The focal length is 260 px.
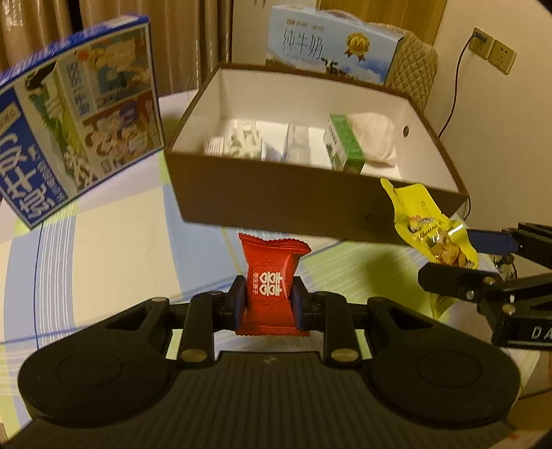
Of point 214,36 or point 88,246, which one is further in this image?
point 214,36

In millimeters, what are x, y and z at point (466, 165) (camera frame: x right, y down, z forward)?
(694, -188, 693)

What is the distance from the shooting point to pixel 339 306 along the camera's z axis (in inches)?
3.54

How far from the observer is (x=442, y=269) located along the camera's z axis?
0.122 metres

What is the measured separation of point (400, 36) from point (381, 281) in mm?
477

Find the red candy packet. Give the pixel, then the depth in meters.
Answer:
(273, 276), 0.141 meters

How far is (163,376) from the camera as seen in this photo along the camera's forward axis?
49mm

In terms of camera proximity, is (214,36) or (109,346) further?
(214,36)

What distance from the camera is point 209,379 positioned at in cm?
5.1

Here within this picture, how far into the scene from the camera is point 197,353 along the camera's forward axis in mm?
61

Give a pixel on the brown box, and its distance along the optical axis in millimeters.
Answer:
(311, 204), 271 millimeters

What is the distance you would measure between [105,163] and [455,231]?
43.8 centimetres

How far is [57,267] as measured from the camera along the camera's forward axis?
0.256 m

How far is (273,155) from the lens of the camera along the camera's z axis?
0.372 m

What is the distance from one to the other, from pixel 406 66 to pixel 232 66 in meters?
0.601

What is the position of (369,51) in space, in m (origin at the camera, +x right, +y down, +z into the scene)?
(0.191, -0.318, 0.386)

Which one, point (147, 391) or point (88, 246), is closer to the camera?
point (147, 391)

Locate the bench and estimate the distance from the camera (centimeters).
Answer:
[114, 242], 29.2 centimeters

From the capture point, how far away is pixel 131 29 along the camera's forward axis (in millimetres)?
216

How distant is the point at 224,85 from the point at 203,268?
0.312 m
